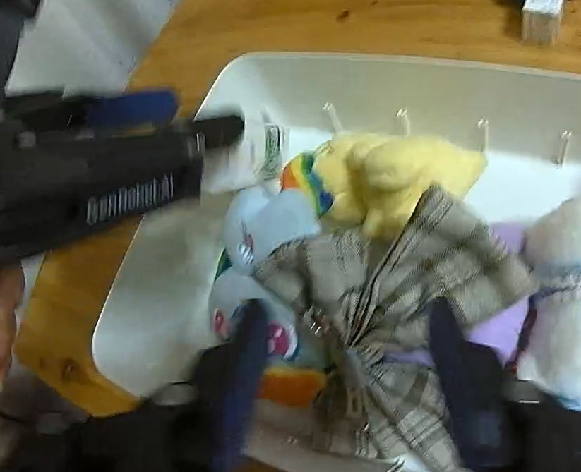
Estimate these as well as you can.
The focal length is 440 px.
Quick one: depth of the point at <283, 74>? The camera is 29.9 cm from the point at <283, 74>.
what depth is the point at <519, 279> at The depth is 16.8 cm.
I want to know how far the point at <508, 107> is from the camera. That's 23.8 cm.
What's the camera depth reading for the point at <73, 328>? Somewhere near 37.1 cm.
